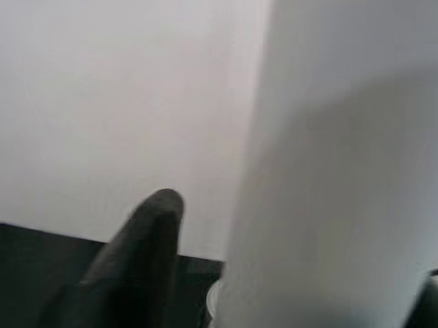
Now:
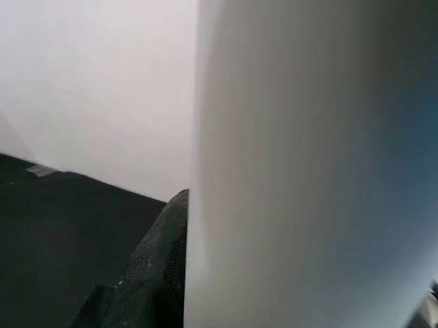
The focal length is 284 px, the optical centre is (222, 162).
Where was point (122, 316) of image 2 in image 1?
on the gripper
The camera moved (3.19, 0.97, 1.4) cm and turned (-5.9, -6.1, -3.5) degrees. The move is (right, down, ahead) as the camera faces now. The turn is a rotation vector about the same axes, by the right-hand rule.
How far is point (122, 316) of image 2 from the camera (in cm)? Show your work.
Same point in image 1: it moves with the camera, so can't triangulate
Depth ≈ 6.2 cm
